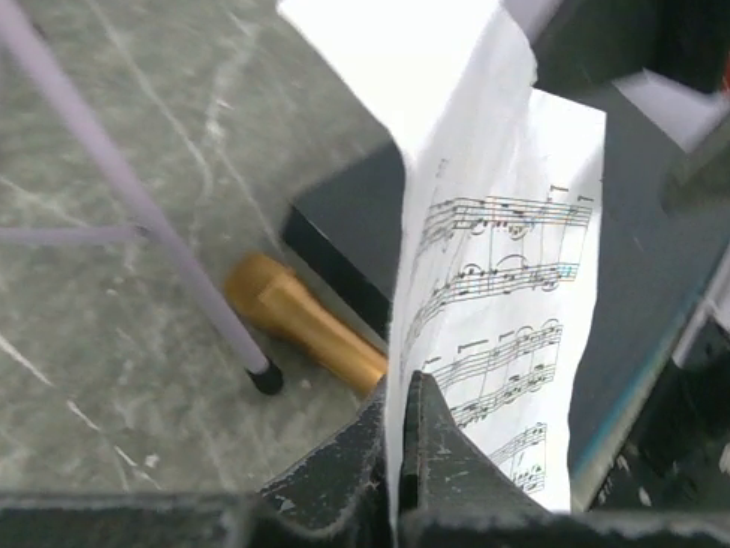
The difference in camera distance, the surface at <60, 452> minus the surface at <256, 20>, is -10.3 in.
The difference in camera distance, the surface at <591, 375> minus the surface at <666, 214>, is -5.6 in.
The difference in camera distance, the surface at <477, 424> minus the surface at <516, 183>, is 1.2 in.
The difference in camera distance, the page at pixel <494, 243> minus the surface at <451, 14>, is 2.4 in.
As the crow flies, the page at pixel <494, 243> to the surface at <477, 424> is 2.4 in.
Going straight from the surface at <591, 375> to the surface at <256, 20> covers 18.3 in.
